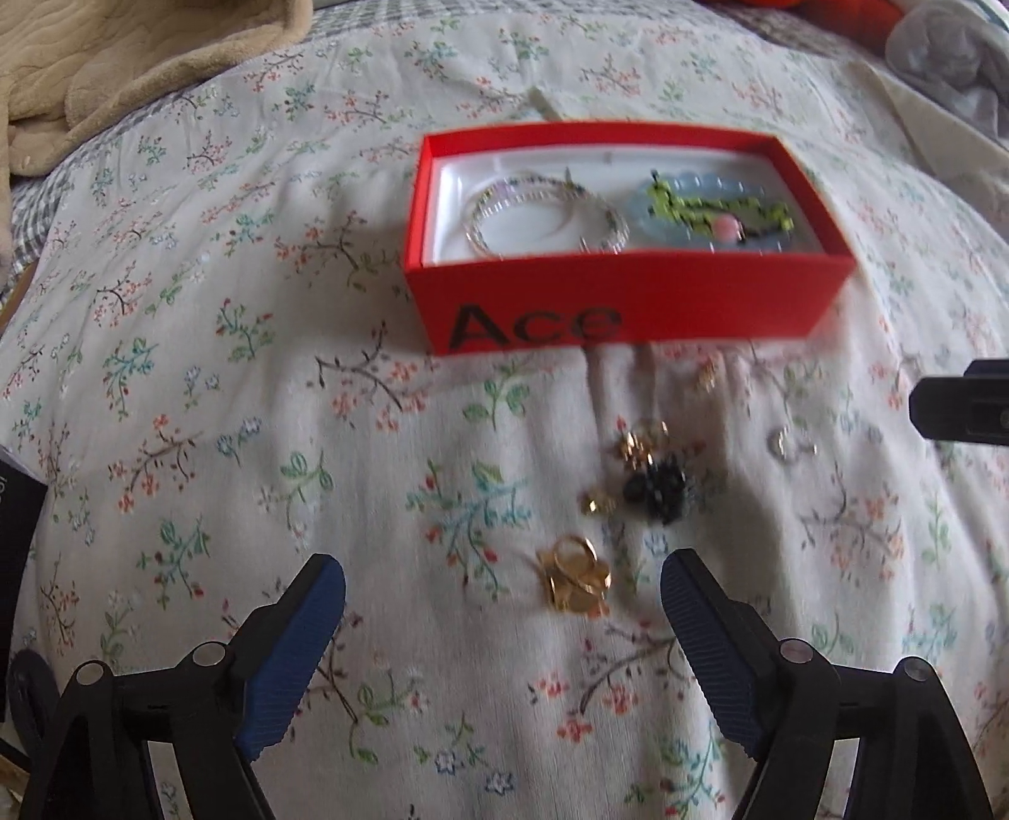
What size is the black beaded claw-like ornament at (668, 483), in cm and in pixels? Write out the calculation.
Physical span ≈ 2.0 cm
Endpoints: (646, 509), (682, 469)
Span in the image = √((682 - 646)² + (509 - 469)²) = 54 px
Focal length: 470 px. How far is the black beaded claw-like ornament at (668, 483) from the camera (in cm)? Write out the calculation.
Depth = focal length × physical span / span in the image = 470 × 2.0 / 54 = 17.4 cm
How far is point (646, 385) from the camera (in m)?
0.189
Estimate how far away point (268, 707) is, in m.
0.064
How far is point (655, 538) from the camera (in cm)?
16.3
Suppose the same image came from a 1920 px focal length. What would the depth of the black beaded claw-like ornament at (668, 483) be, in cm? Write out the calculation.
Depth = focal length × physical span / span in the image = 1920 × 2.0 / 54 = 71.1 cm
